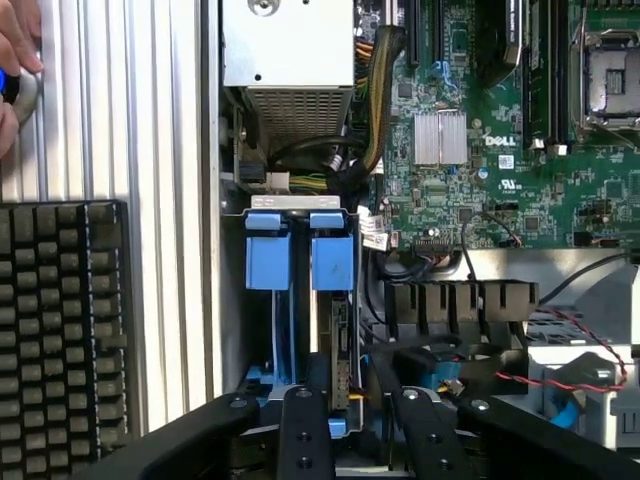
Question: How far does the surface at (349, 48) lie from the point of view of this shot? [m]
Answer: 0.19

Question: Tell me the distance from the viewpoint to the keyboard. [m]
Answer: 0.32

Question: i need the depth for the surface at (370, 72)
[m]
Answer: 0.25

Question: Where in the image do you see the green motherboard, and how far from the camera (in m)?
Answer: (501, 130), 0.34 m

